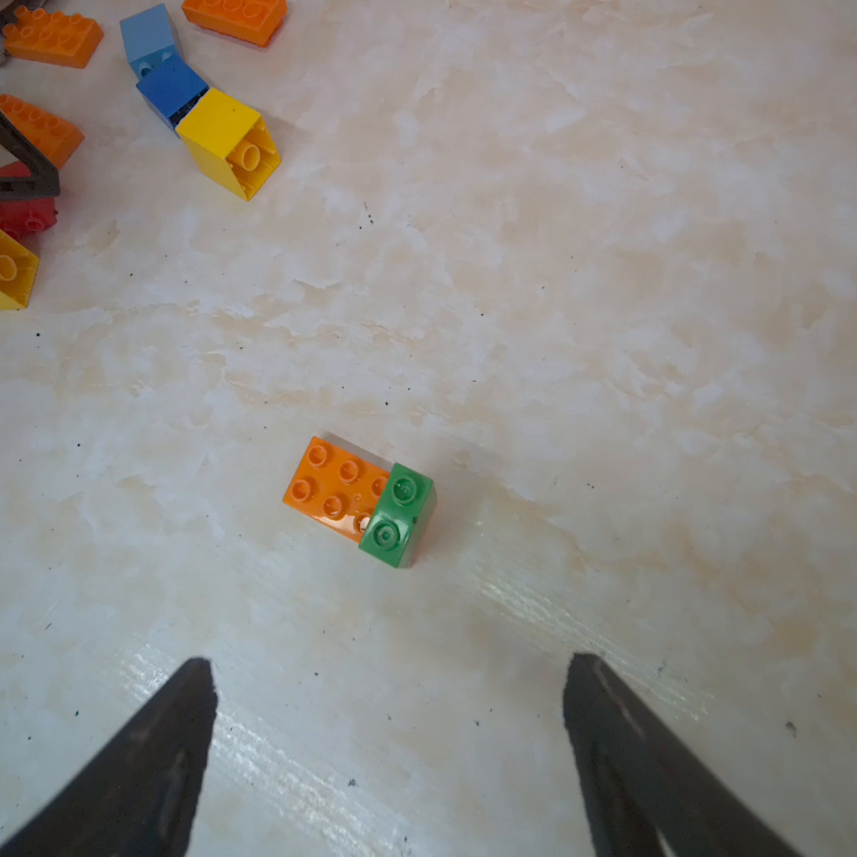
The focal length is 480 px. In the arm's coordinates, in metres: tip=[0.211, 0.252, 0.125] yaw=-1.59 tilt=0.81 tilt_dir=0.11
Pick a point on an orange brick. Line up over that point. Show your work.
Orange brick: at (336, 486)
Going straight down, the gripper lands at: (423, 639)
Gap right in the picture ≈ -0.037 m
Gap up in the picture ≈ 0.059 m
Picture right, in the arm's axes = (cos(yaw), sin(yaw)) = (cos(-1.59), sin(-1.59)) = (-0.019, -1.000)
Picture up, in the arm's axes = (-sin(yaw), cos(yaw)) = (1.000, -0.019)
Move = gap right × picture right + gap up × picture up = -0.037 × (-0.019, -1.000) + 0.059 × (1.000, -0.019) = (0.060, 0.036) m
Target = tip + move = (0.211, 0.252) + (0.060, 0.036) = (0.271, 0.288) m
Length of the move = √(0.060² + 0.036²) = 0.070 m
Already lined up (within 0.02 m)? 0.070 ≥ 0.02, so no
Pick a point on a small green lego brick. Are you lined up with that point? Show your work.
Small green lego brick: at (408, 501)
Going straight down, the gripper lands at: (423, 639)
Gap right in the picture ≈ -0.002 m
Gap up in the picture ≈ 0.046 m
Picture right, in the arm's axes = (cos(yaw), sin(yaw)) = (cos(-1.59), sin(-1.59)) = (-0.019, -1.000)
Picture up, in the arm's axes = (-sin(yaw), cos(yaw)) = (1.000, -0.019)
Move = gap right × picture right + gap up × picture up = -0.002 × (-0.019, -1.000) + 0.046 × (1.000, -0.019) = (0.046, 0.001) m
Target = tip + move = (0.211, 0.252) + (0.046, 0.001) = (0.257, 0.253) m
Length of the move = √(0.046² + 0.001²) = 0.046 m
Lined up (within 0.02 m)? 0.046 ≥ 0.02, so no
